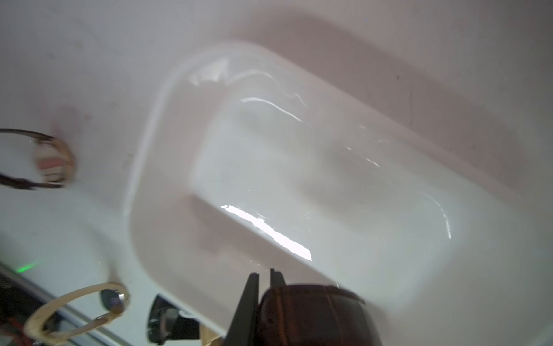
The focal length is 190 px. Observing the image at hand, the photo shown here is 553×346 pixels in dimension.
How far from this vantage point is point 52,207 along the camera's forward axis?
0.231 m

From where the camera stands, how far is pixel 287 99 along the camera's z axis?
16.1cm

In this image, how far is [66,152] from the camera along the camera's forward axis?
21.3 centimetres

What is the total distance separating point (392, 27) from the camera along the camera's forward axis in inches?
5.58

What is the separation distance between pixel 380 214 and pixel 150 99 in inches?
9.12

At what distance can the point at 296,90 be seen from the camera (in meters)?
0.158

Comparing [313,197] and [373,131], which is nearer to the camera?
[373,131]

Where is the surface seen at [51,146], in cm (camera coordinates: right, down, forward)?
(-24.1, -2.6, 21.3)

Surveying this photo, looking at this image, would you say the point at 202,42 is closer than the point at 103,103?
Yes

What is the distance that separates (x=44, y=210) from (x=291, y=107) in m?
0.314

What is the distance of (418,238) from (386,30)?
0.156 m

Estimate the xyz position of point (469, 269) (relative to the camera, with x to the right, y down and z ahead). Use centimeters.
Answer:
(16.8, 7.6, 16.3)

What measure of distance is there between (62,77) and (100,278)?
0.715 feet

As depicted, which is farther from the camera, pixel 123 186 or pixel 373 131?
pixel 123 186

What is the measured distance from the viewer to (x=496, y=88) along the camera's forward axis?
0.455 ft

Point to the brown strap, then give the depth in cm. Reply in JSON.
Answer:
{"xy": [311, 314], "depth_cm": 6.2}

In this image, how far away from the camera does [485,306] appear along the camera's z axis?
16.6 centimetres

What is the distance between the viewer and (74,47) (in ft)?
0.619
